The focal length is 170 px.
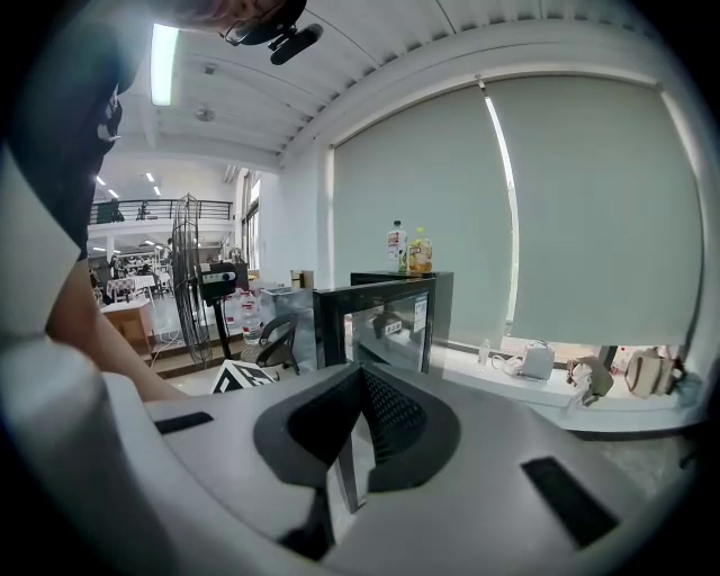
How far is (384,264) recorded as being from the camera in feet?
5.092

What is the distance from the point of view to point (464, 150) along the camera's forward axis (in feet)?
3.115

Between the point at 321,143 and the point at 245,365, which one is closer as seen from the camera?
the point at 245,365

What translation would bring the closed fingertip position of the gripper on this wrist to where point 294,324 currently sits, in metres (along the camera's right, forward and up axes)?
(-0.515, 1.107, -0.270)

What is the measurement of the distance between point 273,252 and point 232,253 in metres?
3.821

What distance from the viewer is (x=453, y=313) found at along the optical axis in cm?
117.7

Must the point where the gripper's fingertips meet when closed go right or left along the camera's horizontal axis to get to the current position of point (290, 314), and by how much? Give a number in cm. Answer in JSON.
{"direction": "left", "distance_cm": 74.3}

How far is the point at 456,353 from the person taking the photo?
1147mm

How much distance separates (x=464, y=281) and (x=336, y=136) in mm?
2085

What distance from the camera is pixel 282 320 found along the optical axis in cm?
152.4

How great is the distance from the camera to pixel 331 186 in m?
1.897

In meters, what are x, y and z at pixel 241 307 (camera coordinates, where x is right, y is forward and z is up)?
(-1.555, 1.891, -0.331)

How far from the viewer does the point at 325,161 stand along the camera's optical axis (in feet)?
5.940

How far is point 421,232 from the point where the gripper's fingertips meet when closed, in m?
0.763

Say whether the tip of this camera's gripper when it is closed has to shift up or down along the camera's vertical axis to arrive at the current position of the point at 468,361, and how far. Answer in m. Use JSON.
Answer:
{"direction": "down", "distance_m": 0.516}

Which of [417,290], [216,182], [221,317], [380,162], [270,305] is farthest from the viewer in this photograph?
[216,182]

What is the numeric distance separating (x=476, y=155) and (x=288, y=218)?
7.633ft

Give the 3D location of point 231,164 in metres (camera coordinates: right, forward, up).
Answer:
(-2.011, 1.896, 1.784)

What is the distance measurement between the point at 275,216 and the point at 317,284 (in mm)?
1687

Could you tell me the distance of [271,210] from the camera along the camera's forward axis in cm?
274.0

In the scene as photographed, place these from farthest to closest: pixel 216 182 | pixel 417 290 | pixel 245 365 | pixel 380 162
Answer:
pixel 216 182 > pixel 380 162 > pixel 417 290 > pixel 245 365

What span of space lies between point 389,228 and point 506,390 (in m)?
1.498

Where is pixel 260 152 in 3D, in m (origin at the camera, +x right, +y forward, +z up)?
(-1.618, 2.053, 2.038)

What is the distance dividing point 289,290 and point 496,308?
199.9cm

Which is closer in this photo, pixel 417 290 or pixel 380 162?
pixel 417 290

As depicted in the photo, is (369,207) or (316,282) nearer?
(369,207)

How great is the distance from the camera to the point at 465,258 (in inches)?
42.76
